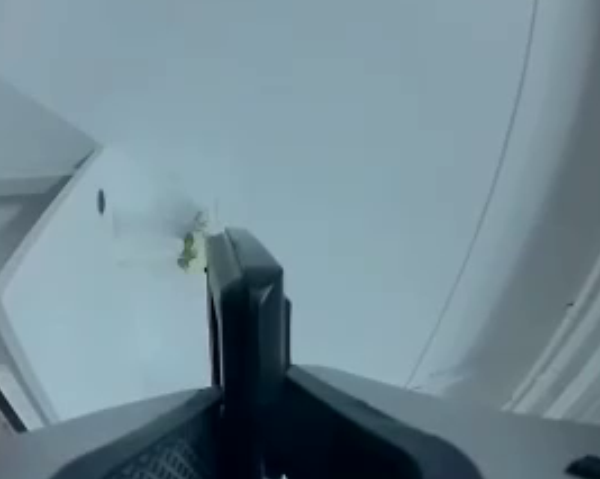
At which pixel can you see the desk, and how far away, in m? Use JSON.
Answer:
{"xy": [77, 282], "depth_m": 0.619}

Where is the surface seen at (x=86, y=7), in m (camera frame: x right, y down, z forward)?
(-0.526, -0.577, 0.630)

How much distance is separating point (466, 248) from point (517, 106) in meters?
0.669

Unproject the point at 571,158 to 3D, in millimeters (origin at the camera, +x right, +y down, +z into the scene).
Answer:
(1429, -384, 1521)

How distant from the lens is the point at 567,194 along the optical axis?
165.9cm

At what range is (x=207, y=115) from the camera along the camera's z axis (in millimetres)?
880

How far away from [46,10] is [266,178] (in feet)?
2.587

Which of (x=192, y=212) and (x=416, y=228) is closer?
(x=192, y=212)

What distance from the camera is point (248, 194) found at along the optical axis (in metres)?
1.051

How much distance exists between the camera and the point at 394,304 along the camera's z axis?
1.592 metres

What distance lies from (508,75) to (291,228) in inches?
40.25

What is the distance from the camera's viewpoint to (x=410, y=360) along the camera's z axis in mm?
1944

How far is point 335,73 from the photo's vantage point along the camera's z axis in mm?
930

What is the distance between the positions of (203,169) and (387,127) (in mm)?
614

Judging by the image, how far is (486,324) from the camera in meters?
2.047

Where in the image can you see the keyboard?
(248, 367)

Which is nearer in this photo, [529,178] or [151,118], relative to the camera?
[151,118]

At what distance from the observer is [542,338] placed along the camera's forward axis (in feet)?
7.714

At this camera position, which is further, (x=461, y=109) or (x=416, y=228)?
(x=416, y=228)
